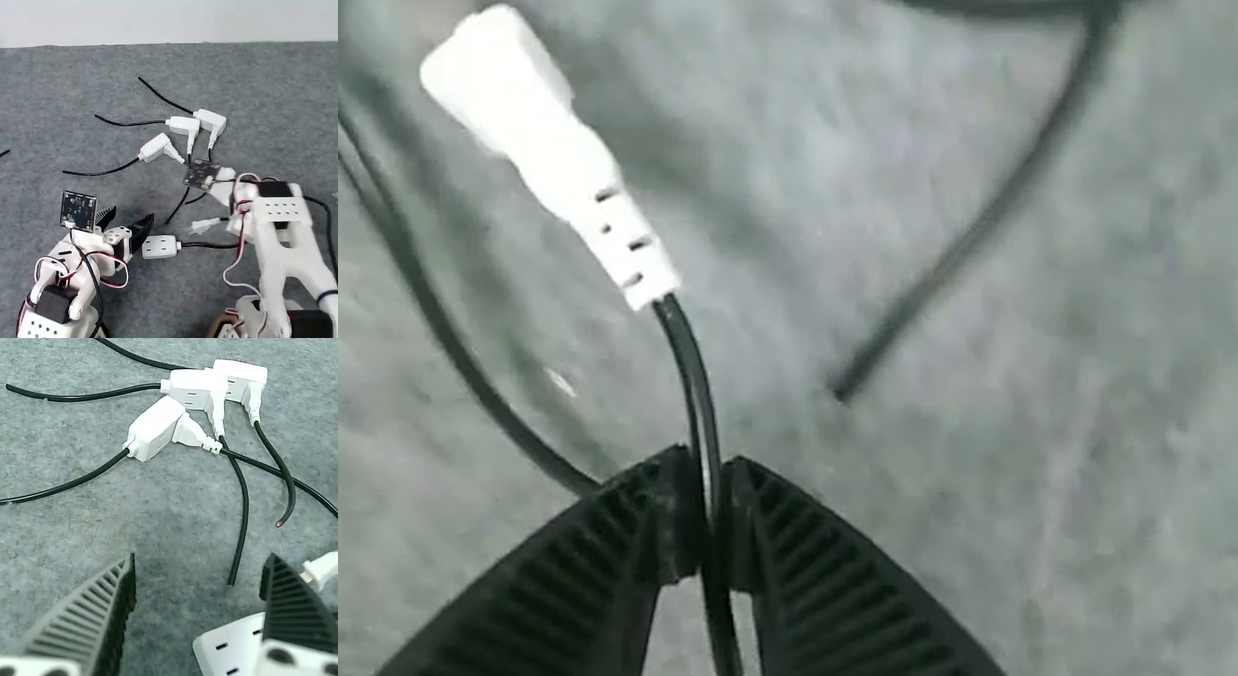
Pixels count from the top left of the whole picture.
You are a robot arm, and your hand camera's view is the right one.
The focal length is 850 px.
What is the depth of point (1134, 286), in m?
0.151
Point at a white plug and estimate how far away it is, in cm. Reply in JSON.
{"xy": [542, 142], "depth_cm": 10.1}
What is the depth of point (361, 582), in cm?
15.2
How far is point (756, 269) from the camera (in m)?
0.141
